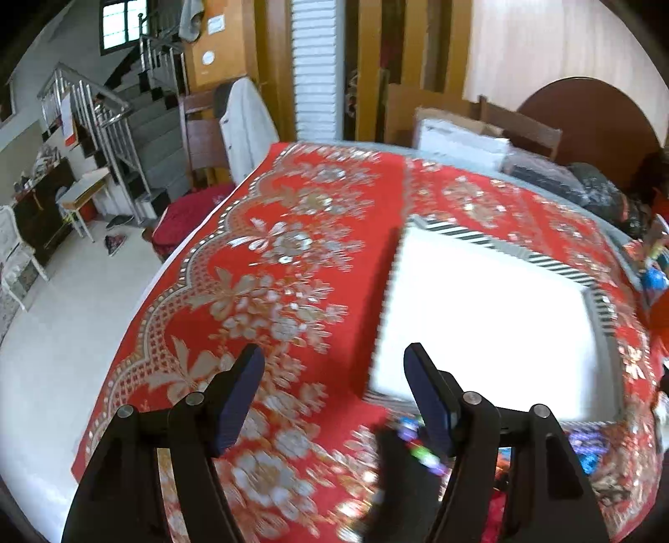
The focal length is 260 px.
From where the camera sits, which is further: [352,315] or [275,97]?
[275,97]

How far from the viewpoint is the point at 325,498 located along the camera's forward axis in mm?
144

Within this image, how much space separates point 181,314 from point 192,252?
0.339ft

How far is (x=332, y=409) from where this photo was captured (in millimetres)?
194

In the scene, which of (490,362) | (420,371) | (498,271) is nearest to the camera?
(420,371)

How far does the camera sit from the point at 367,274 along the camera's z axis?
292mm

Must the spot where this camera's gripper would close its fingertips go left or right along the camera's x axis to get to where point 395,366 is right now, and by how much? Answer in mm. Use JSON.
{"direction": "right", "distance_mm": 54}

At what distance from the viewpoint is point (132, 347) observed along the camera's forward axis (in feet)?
0.716

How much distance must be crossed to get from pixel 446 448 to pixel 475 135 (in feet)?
2.389

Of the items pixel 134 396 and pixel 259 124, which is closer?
pixel 134 396

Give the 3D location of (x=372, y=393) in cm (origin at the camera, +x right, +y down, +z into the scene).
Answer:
(2.7, 8.1, 17.1)

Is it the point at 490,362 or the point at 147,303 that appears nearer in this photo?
the point at 490,362

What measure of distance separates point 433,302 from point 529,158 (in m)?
0.736

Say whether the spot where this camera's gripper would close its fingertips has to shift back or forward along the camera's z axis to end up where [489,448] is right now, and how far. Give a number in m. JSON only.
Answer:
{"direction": "back", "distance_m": 0.083}

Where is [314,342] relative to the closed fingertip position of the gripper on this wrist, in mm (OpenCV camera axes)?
(-19, 23, 105)

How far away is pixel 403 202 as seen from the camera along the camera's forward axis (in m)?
0.392

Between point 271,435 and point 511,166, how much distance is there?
0.779 meters

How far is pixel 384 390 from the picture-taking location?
0.660ft

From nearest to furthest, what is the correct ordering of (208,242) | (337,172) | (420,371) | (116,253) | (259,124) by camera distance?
(420,371)
(208,242)
(337,172)
(259,124)
(116,253)

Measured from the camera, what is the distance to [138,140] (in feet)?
5.581

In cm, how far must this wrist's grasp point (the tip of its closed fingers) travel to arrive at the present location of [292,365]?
10.5

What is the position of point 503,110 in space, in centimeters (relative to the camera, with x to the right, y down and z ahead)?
(60.9, -61.8, 62.8)

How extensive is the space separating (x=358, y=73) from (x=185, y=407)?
1.128m

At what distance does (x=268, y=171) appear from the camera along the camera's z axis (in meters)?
0.469

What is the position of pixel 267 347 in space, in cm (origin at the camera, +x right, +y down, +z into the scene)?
(-6.4, 6.2, 23.1)

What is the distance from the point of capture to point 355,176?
446 mm

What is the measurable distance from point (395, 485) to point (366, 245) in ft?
0.874
